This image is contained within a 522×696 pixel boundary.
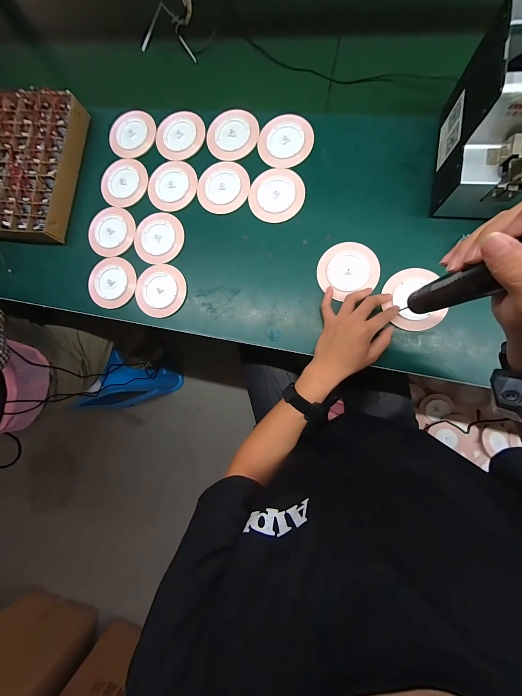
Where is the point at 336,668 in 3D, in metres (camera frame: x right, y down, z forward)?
(0.045, 0.194, 0.151)

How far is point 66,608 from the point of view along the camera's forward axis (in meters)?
1.116

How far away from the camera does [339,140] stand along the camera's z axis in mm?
448

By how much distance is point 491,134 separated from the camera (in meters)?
0.322

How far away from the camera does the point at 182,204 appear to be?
483 mm

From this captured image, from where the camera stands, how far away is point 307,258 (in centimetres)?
44.0

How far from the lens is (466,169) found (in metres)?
0.335

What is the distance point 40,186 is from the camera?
49.3 cm

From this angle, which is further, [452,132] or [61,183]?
[61,183]

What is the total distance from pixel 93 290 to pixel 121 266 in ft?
0.253

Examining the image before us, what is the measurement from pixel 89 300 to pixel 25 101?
434mm

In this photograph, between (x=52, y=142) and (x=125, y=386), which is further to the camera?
(x=125, y=386)

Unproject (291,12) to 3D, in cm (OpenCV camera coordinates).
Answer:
(6.0, -65.1, 48.3)

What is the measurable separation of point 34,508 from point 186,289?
1710 mm

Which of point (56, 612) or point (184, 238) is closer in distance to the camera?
point (184, 238)

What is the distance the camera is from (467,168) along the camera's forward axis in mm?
335

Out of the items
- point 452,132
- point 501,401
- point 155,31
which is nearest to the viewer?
point 501,401

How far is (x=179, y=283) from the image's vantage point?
0.471m

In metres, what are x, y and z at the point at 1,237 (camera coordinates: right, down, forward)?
(-0.547, -0.231, 0.523)

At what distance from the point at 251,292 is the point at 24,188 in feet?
1.661

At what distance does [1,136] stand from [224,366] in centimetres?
134.8

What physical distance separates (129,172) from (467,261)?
1.974 feet

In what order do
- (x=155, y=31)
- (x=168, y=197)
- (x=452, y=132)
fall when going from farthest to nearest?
(x=155, y=31) → (x=168, y=197) → (x=452, y=132)
